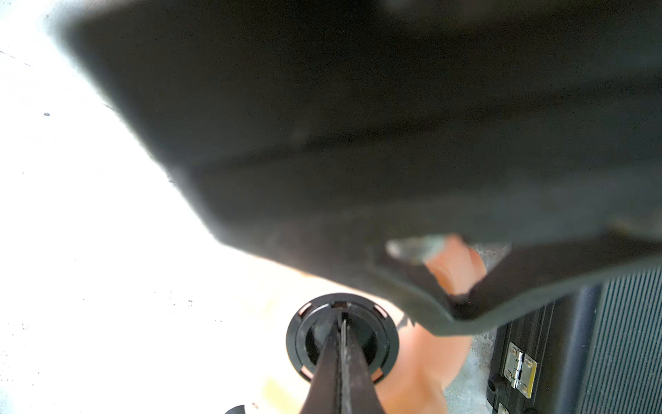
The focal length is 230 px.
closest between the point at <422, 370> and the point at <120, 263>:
The point at <422, 370>
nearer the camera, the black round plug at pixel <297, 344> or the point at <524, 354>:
The black round plug at pixel <297, 344>
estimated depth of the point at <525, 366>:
0.189 m
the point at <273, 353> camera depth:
0.092 m
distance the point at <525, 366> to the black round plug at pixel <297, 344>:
0.208 m
